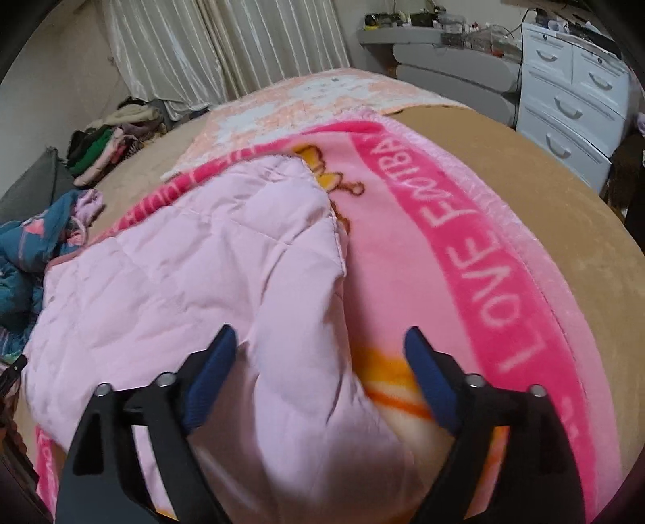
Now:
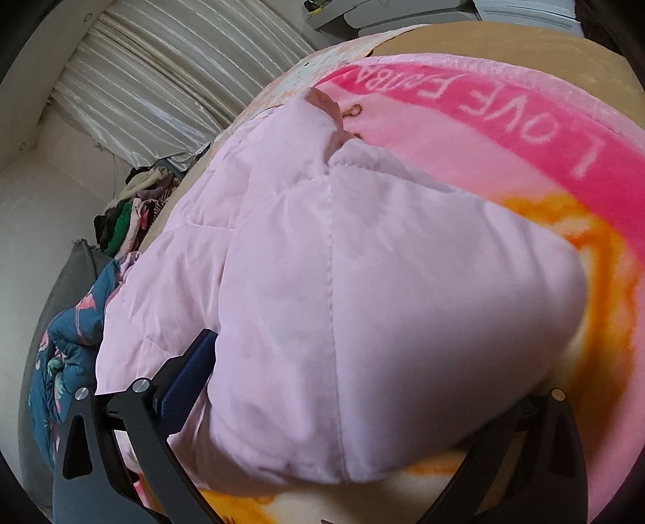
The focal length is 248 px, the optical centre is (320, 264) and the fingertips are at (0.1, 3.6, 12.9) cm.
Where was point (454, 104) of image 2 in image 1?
[445, 243]
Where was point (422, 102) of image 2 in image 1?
[420, 222]
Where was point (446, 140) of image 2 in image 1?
[421, 284]
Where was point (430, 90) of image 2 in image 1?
[433, 213]
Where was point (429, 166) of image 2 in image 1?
[396, 303]
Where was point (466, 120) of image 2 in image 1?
[446, 269]
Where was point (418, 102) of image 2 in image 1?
[416, 220]
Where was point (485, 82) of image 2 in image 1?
[485, 234]
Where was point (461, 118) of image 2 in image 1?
[444, 264]
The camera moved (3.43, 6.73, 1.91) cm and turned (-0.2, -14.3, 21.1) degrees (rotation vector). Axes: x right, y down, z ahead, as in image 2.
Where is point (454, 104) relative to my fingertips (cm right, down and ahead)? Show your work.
Match in image 1: (445, 243)
Lens distortion: too large to triangulate
Estimated depth ≈ 15.6 cm
Right of the camera ≈ 11.4 cm
Down from the camera ≈ -13.7 cm
From the fingertips = (right, down, depth) - fingertips = (11.4, -13.7, 15.6) - (0.1, 3.6, 12.9) = (11.3, -17.3, 2.7) cm
Between the fingers? no
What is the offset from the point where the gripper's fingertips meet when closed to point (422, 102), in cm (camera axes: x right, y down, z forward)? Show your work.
Match in image 1: (420, 222)
Lens distortion: too large to triangulate
Estimated depth ≈ 18.2 cm
Right of the camera ≈ 9.6 cm
Down from the camera ≈ -15.3 cm
From the fingertips = (right, down, depth) - fingertips = (9.6, -15.3, 18.2) - (0.1, 3.6, 12.9) = (9.5, -18.9, 5.3) cm
Between the fingers? no
